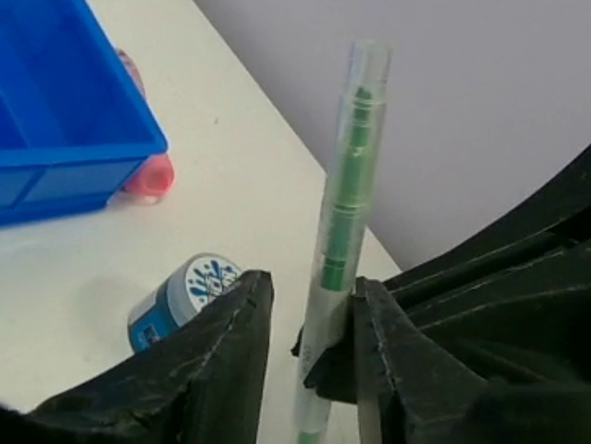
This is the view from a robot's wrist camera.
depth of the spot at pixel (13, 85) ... 50.9 cm
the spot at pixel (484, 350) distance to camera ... 15.8 cm
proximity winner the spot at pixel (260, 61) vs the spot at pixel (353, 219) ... the spot at pixel (353, 219)
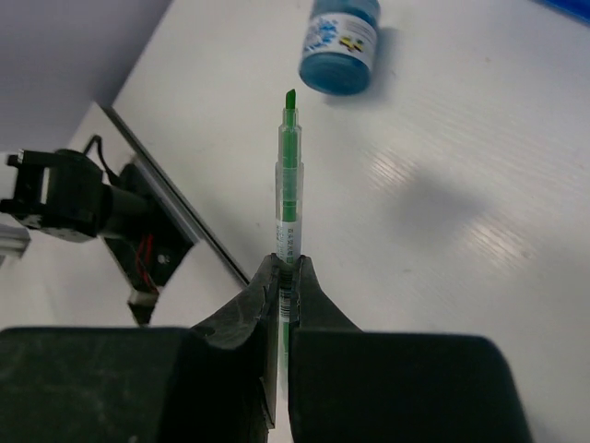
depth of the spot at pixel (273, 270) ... 12.4 cm
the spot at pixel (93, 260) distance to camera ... 53.0 cm
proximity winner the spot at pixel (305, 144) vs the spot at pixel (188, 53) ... the spot at pixel (305, 144)
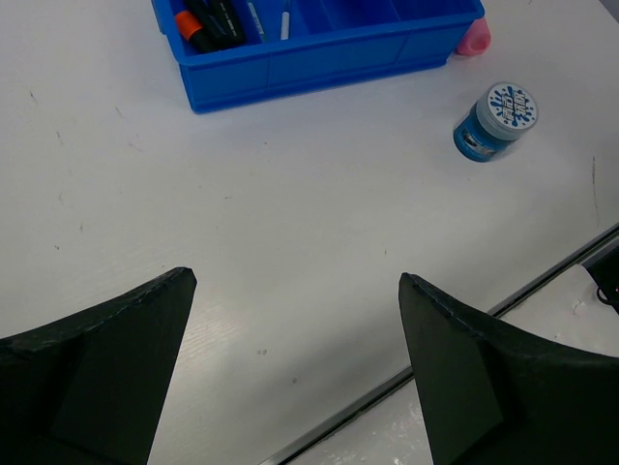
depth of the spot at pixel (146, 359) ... 10.9 cm
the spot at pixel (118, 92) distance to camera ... 41.2 cm
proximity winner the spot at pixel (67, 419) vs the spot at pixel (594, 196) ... the spot at pixel (67, 419)
